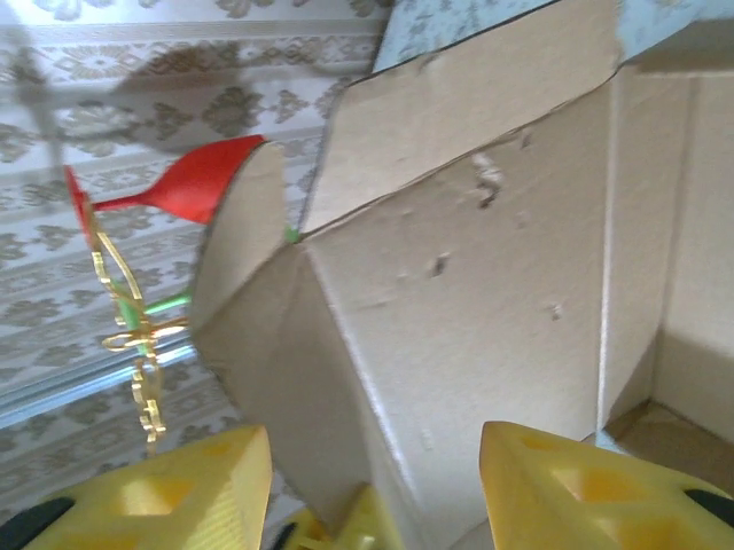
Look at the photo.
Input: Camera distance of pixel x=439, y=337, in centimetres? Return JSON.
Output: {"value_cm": 20.7}
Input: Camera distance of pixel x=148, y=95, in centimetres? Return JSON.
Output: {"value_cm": 42.4}
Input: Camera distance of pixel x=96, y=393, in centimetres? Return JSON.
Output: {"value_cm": 77.0}
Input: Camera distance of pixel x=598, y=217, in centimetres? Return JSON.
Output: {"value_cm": 22.4}
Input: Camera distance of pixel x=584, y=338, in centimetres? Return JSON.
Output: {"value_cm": 26.5}
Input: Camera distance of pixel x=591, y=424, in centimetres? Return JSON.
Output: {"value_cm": 31.4}
